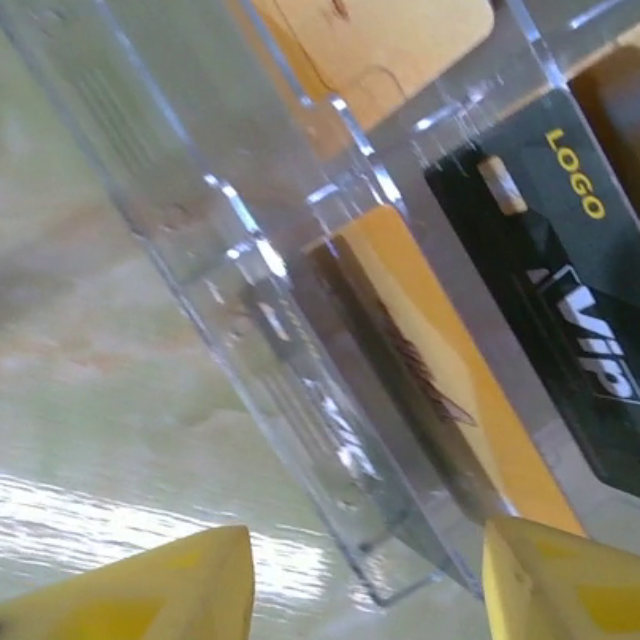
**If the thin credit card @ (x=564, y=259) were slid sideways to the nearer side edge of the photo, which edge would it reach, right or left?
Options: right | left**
right

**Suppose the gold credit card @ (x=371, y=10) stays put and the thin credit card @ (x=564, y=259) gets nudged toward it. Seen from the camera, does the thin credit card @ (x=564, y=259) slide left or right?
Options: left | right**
left

